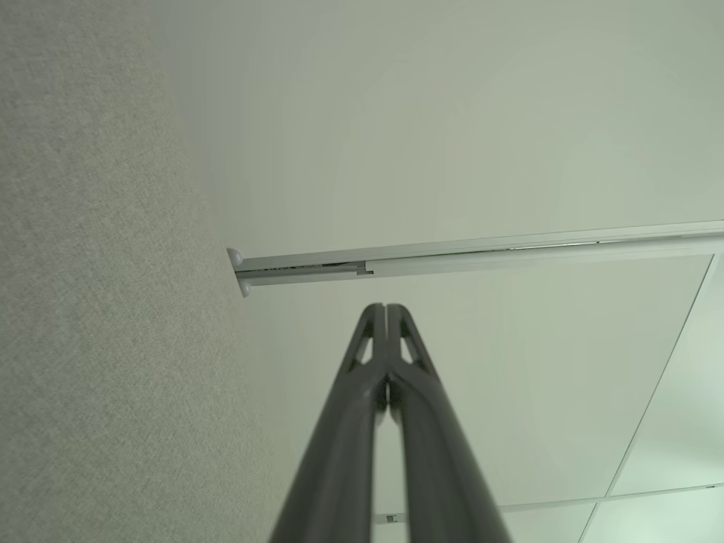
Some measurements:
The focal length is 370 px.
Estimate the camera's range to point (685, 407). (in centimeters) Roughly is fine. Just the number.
94
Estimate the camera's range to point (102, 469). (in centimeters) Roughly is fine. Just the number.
19
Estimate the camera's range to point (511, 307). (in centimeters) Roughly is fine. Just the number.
82
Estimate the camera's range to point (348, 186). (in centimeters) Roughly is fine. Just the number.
70
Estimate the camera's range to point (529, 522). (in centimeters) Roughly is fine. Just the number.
121
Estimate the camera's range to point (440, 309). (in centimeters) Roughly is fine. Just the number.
82
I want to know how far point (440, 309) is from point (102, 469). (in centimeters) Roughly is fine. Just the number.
71
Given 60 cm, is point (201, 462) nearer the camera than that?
Yes
